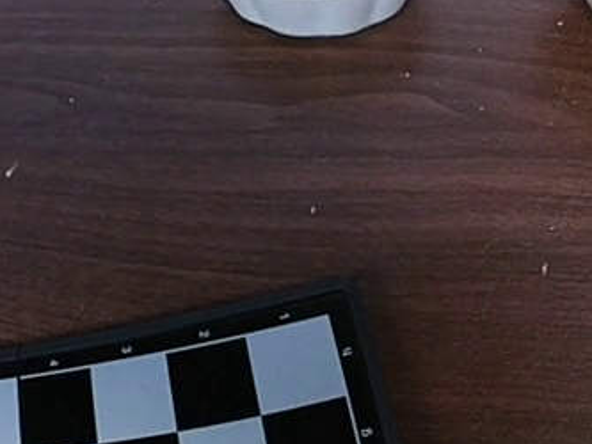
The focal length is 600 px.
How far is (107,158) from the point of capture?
29.2 cm

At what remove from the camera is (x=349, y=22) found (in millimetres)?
302

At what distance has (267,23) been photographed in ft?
1.028

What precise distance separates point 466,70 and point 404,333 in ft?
0.474

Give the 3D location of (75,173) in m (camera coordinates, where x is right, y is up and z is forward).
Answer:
(-0.110, 0.024, 0.289)

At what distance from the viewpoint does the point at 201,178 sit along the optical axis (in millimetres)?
282

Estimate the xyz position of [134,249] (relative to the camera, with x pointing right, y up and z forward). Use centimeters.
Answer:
(-7.3, -1.3, 26.7)

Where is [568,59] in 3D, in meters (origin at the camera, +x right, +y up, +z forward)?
(0.152, 0.085, 0.302)

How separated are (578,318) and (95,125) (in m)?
0.253

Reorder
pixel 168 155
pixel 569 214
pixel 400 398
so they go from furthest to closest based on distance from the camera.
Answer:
pixel 168 155, pixel 569 214, pixel 400 398

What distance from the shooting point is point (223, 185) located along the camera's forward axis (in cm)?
28.0

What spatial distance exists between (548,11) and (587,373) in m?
0.207

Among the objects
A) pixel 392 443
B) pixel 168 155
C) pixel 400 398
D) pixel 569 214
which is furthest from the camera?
pixel 168 155

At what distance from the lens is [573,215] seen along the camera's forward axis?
261 mm

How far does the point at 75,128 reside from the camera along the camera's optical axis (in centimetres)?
30.2

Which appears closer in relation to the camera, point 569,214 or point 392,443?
point 392,443

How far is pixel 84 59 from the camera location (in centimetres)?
32.5

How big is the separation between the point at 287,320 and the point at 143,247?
0.079 meters

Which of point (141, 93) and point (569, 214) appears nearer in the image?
point (569, 214)

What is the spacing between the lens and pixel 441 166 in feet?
0.910

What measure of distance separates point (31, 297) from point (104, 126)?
9.8 centimetres

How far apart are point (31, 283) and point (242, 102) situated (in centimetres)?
13.8

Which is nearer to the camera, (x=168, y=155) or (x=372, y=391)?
(x=372, y=391)
